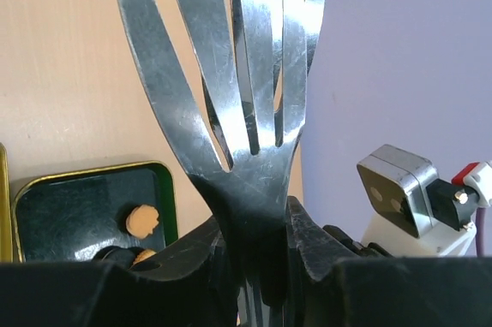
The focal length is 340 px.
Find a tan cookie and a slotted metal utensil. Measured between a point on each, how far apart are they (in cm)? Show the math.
Tan cookie: pixel (141, 221), depth ≈ 40.9 cm
Slotted metal utensil: pixel (277, 21), depth ≈ 8.7 cm
Difference across the image ≈ 19.7 cm
Depth difference = 40.9 - 8.7 = 32.2 cm
Total distance = √(difference across the image² + depth difference²) = √(19.7² + 32.2²) = 37.7 cm
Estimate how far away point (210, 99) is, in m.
0.08
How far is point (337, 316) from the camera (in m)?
0.04
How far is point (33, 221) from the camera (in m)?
0.33
